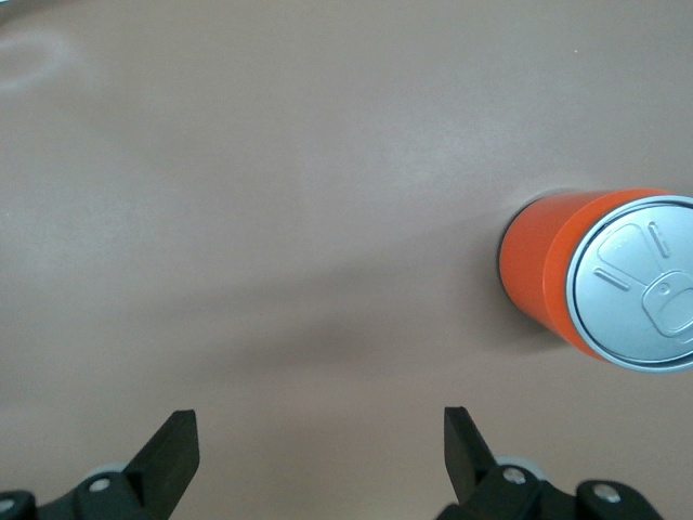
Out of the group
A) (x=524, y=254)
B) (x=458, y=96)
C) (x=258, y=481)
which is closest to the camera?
(x=524, y=254)

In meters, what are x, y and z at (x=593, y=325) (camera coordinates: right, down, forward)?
(0.231, 0.060, 0.392)

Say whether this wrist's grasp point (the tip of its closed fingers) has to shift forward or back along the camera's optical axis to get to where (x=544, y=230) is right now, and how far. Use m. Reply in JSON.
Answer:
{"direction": "forward", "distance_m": 0.298}

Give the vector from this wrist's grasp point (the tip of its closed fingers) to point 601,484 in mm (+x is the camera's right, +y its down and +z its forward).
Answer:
(68, -9, -69)

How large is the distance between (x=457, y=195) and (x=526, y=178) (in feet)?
0.316

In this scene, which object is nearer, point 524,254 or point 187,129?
point 524,254

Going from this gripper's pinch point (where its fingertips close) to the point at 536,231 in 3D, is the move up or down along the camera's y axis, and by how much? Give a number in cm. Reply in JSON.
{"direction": "up", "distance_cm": 9.5}

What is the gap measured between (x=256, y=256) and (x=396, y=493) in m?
0.430

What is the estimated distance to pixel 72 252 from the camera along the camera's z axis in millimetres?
651

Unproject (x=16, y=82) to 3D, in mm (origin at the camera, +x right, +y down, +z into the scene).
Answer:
(-498, -268, 623)

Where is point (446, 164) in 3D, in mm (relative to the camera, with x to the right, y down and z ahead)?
(135, -136, 582)

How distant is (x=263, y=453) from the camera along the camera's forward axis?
2.185ft

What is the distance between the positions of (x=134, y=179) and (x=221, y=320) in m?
0.249

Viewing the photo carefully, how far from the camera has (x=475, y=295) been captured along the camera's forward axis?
0.602 metres

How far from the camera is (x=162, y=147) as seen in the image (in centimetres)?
61.6

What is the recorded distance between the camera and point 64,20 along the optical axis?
0.604 m

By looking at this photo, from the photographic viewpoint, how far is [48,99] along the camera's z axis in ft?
2.040

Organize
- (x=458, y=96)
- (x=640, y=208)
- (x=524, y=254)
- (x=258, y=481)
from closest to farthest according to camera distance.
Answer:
(x=640, y=208), (x=524, y=254), (x=458, y=96), (x=258, y=481)

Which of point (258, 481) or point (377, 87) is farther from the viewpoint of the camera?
point (258, 481)

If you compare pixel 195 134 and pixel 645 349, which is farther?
pixel 195 134

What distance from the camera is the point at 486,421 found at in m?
0.625

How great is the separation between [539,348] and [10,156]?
2.786 ft

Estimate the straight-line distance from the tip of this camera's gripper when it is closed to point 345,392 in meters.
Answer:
0.496

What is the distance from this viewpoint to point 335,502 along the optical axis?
0.666 m

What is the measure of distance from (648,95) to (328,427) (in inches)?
25.47

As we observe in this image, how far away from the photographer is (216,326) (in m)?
0.645

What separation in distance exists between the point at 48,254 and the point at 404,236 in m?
0.557
